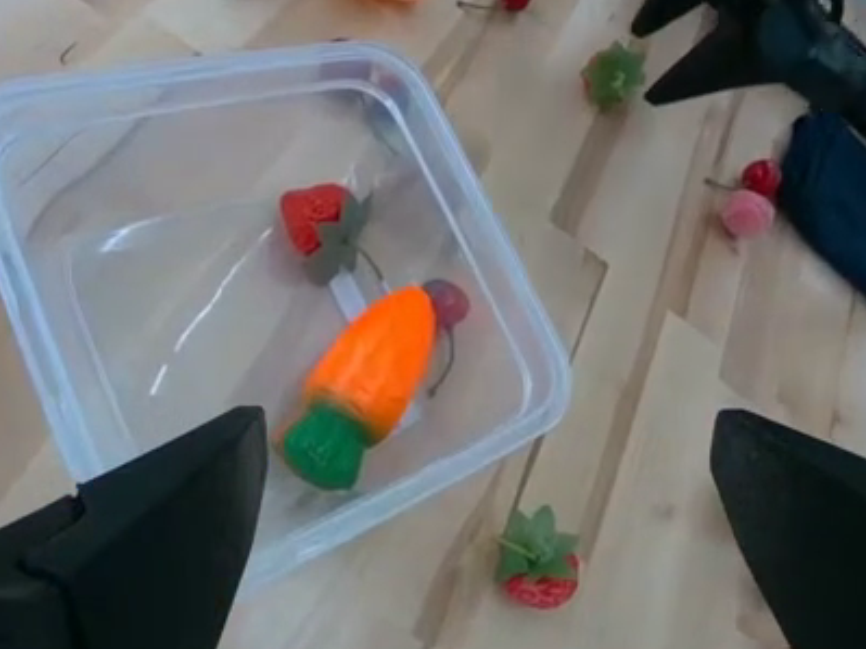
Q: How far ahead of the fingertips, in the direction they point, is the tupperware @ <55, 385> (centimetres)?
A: Around 10 centimetres.
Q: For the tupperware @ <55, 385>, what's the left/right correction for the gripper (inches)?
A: 5 inches left.
